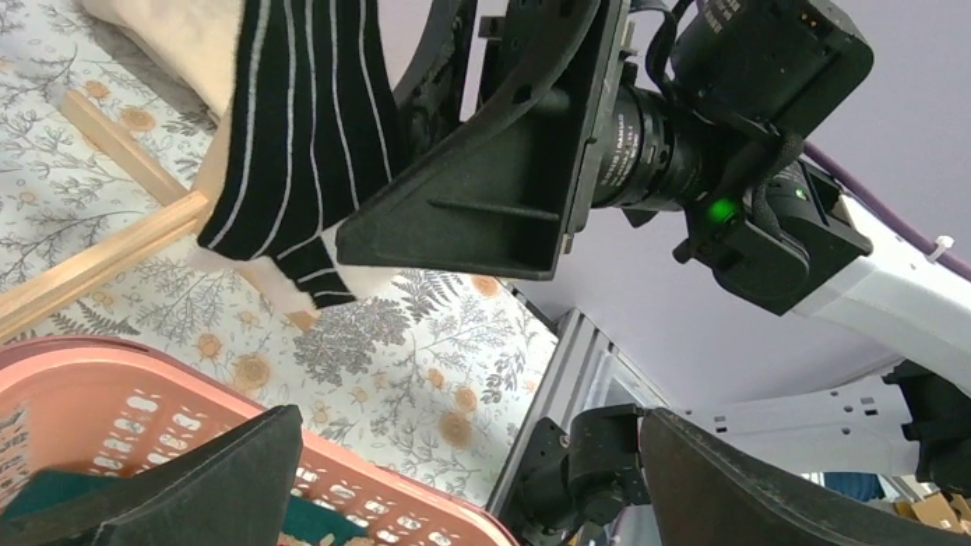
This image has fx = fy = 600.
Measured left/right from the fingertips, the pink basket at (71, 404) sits 18.2 centimeters left.
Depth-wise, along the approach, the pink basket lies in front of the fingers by 6.8 centimeters.
